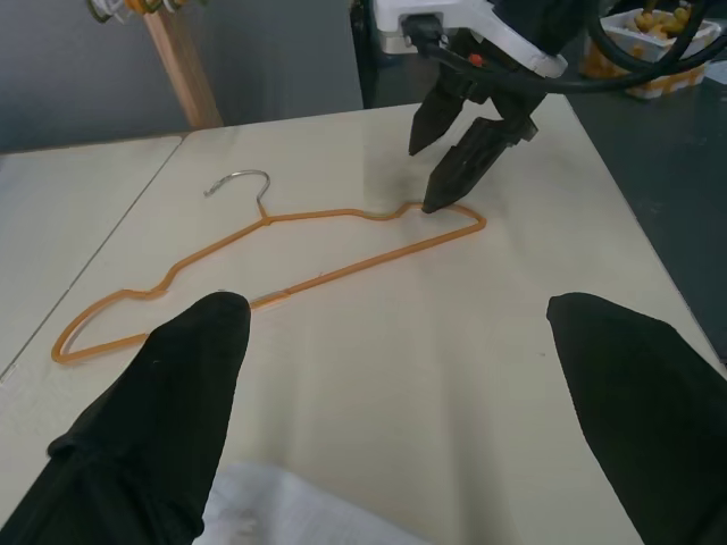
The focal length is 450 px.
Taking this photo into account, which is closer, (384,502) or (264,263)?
(384,502)

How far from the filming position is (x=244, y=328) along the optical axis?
0.10m

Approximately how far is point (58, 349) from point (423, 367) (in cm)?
23.1

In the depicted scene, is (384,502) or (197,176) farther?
(197,176)

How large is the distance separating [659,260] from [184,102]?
0.50 meters

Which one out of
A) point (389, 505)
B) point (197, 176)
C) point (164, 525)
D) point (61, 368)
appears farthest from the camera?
point (197, 176)

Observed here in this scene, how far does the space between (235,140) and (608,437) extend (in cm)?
47.2

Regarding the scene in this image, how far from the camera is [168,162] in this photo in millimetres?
465

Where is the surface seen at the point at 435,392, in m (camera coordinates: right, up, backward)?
(0.035, -0.058, -0.219)

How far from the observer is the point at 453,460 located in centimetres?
19.3

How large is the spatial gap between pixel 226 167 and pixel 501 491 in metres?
0.37

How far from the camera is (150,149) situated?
0.50 m

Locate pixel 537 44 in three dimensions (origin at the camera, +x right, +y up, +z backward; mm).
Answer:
(89, 118, -226)

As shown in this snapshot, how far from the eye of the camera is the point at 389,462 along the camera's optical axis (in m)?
0.20

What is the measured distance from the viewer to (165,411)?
64 millimetres

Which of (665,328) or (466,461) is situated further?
(466,461)

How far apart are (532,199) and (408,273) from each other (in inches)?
4.47

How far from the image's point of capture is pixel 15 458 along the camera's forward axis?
0.743 feet

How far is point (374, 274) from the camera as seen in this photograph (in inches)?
11.33

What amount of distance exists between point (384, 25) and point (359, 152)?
20.1cm

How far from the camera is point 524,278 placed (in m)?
0.27

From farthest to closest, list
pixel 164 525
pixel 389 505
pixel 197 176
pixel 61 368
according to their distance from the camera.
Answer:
pixel 197 176
pixel 61 368
pixel 389 505
pixel 164 525

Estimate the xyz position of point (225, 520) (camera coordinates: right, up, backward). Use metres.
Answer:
(-0.053, -0.094, -0.169)
